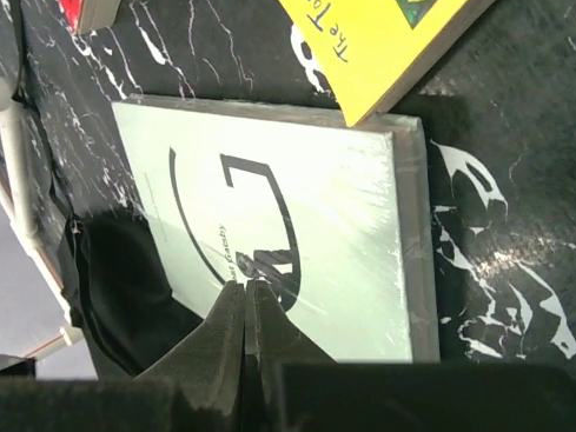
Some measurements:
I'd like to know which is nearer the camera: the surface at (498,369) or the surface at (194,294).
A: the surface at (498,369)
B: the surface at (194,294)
A: the surface at (498,369)
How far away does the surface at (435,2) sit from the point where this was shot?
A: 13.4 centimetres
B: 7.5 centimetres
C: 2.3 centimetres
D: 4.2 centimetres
A: 13.4 centimetres
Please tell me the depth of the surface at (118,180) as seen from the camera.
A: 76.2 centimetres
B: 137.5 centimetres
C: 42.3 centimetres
C: 42.3 centimetres
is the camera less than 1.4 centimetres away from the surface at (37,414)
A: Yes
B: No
B: No
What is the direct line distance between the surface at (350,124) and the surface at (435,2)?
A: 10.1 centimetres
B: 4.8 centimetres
B: 4.8 centimetres
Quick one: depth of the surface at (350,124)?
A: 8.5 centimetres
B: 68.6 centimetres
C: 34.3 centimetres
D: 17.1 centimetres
D: 17.1 centimetres
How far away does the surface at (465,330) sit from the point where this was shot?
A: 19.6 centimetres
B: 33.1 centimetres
A: 19.6 centimetres
